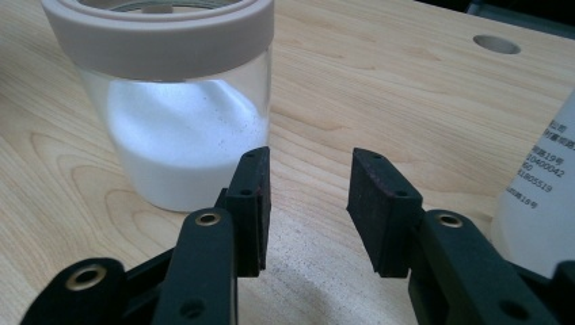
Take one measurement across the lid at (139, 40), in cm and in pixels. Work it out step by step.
Actual span ≈ 6.9 cm
Edge pixels: (58, 40), (270, 40)
Span in pixels = 270 - 58 = 212 px
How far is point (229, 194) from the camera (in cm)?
7.5
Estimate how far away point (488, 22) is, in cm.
38.0
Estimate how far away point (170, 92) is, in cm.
9.9
